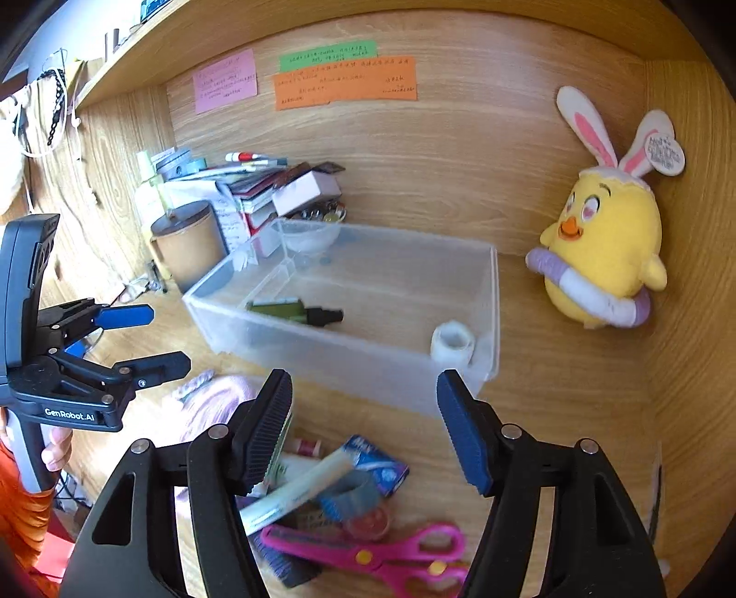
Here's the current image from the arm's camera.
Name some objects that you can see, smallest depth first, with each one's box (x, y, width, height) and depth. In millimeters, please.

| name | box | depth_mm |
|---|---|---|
| white tube | [240, 447, 120, 88] | 125 |
| blue tape roll | [318, 470, 65, 52] | 137 |
| blue small box | [344, 435, 65, 63] | 171 |
| white tape roll | [431, 321, 44, 48] | 240 |
| green bottle | [247, 298, 97, 29] | 254 |
| orange paper note | [274, 56, 143, 54] | 277 |
| brown cup | [151, 201, 75, 93] | 296 |
| clear plastic bin | [184, 219, 315, 197] | 333 |
| blue tape roll | [182, 158, 25, 17] | 412 |

